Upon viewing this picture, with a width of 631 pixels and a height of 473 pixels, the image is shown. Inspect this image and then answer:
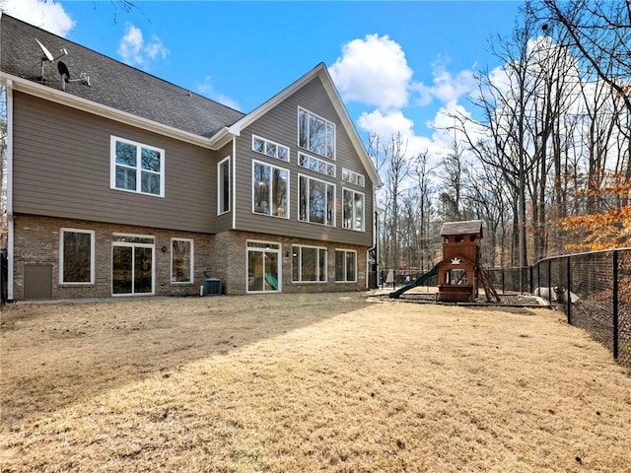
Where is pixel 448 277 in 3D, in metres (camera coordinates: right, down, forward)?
(4.92, 1.52, 12.17)

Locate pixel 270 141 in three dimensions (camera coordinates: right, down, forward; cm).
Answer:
(-182, -386, 1333)

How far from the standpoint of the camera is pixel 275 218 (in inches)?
523

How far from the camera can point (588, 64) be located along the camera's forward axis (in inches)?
412

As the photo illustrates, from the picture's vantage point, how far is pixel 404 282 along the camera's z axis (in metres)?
25.8

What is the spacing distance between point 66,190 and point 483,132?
2236cm

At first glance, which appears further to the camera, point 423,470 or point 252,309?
point 252,309

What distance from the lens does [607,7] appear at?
8.19m

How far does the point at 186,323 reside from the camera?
5934 mm

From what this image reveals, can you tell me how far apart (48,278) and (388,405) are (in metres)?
10.5

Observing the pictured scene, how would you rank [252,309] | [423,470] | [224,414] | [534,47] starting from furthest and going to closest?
[534,47] > [252,309] > [224,414] > [423,470]

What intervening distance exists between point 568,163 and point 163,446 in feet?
85.7

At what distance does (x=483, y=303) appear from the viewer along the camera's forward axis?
9.94m

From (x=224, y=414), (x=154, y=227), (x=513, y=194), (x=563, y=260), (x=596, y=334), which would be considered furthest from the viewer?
(x=513, y=194)

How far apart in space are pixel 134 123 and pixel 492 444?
40.5 ft

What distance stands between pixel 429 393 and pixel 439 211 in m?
30.8

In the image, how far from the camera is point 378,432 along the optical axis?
90.4 inches

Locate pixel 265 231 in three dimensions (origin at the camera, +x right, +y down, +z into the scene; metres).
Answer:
(-1.96, -0.21, 12.93)

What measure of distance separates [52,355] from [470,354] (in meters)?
5.02

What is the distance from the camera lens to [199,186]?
12.6 meters

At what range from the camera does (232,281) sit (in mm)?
12172

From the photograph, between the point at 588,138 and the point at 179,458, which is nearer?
the point at 179,458

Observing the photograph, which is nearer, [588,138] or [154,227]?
[154,227]
